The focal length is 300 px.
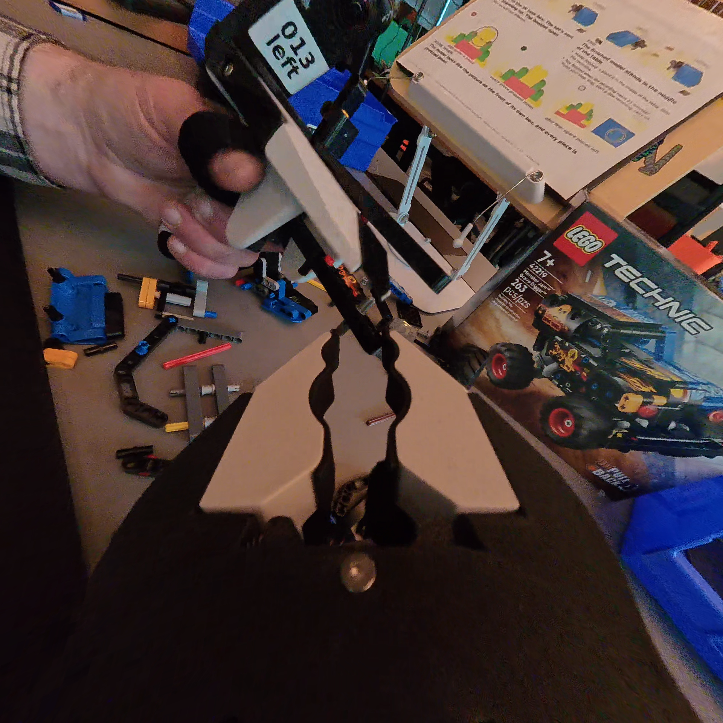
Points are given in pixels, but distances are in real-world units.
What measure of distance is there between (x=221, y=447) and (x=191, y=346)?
17.5cm

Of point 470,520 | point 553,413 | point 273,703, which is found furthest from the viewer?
point 553,413

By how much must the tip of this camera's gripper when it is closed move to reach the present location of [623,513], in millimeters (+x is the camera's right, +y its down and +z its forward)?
(286, 181, 180)

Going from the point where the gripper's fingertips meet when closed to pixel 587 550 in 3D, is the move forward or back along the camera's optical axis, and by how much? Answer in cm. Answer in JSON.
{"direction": "back", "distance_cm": 9.6}

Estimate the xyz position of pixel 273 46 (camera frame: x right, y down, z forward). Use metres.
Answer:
(-0.051, -0.182, 0.175)

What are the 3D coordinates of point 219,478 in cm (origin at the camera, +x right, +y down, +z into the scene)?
(-3.2, 2.6, 6.8)

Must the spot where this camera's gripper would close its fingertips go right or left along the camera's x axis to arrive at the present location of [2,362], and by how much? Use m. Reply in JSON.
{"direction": "left", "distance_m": 0.175}

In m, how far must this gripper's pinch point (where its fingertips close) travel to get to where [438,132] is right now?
0.34

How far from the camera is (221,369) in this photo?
215 mm

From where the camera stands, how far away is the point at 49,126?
0.547 feet

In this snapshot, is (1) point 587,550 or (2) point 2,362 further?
(2) point 2,362

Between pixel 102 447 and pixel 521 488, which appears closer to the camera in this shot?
pixel 521 488

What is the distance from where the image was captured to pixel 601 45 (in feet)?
1.07

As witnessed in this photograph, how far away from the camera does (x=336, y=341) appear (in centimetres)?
12.4

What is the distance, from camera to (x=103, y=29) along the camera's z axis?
46.1 cm

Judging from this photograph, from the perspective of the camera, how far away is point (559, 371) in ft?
0.96

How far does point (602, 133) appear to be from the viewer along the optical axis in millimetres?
299

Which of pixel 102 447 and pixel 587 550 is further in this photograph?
pixel 102 447

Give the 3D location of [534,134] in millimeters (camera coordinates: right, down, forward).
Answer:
(179, -234, 313)

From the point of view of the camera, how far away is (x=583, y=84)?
1.040 ft

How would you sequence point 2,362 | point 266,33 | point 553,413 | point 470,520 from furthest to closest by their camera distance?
point 553,413, point 266,33, point 2,362, point 470,520

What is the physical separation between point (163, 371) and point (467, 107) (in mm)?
405

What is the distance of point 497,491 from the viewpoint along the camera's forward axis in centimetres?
6.6

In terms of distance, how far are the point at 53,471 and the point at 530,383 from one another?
0.36 meters

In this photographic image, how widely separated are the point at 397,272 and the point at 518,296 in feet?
0.60

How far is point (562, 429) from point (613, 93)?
1.137ft

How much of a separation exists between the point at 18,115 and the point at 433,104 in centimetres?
35.7
